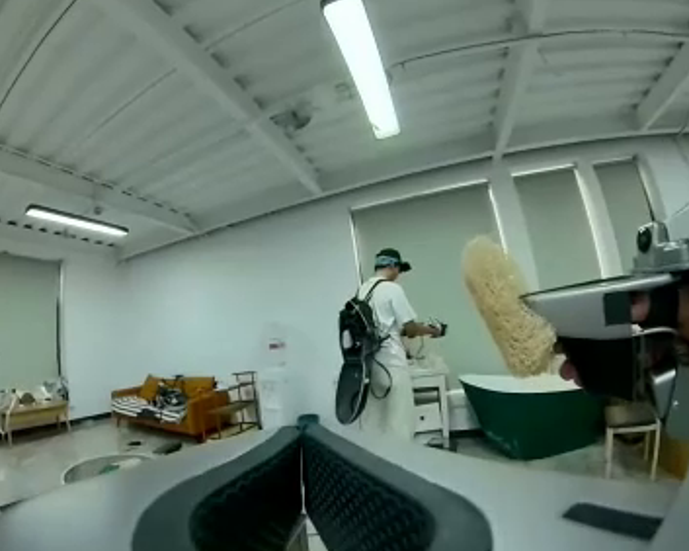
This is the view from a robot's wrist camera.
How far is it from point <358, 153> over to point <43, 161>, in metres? About 3.059 metres, straight-line.
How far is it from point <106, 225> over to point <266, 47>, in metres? About 2.551 metres, straight-line.
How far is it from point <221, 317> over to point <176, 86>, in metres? About 2.734 metres, straight-line.
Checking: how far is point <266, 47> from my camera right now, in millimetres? 1500 millimetres or so.
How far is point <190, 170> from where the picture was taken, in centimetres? The camera is 261.8 centimetres from point <190, 170>.
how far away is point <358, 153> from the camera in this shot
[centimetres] 294.5 centimetres, roughly.
